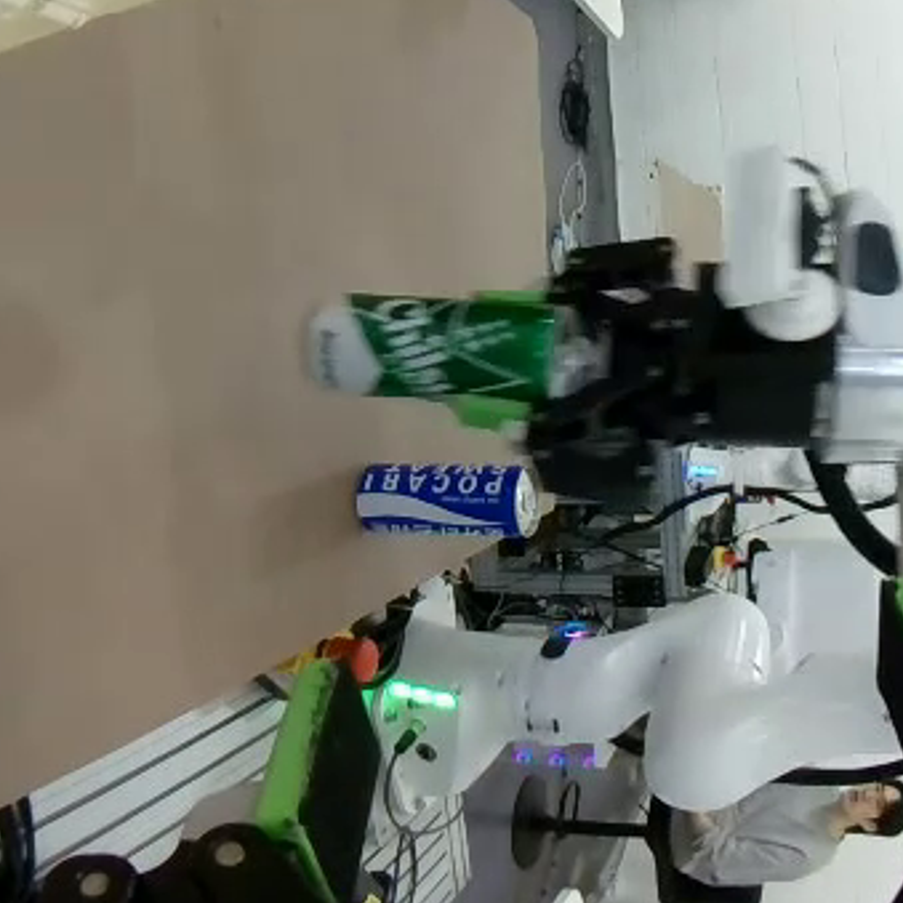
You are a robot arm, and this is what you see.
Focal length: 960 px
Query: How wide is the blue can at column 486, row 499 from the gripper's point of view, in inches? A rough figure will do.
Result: That'd be about 2 in.
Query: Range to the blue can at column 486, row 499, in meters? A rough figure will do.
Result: That's 0.67 m.
